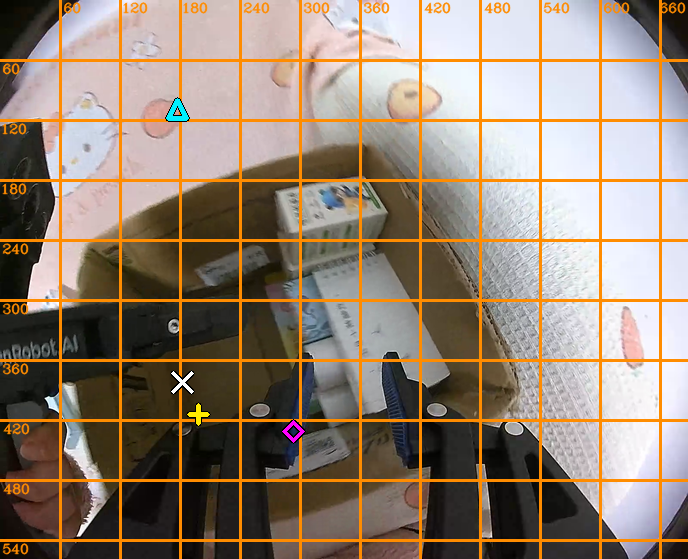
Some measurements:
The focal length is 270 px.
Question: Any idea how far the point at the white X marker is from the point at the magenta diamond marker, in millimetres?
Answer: Roughly 308 millimetres

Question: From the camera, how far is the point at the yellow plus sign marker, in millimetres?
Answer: Roughly 279 millimetres

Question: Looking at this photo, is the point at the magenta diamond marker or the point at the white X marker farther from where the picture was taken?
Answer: The point at the white X marker

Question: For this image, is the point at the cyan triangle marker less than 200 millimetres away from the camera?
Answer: Nope

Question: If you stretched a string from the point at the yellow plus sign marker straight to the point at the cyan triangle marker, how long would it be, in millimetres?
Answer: Roughly 447 millimetres

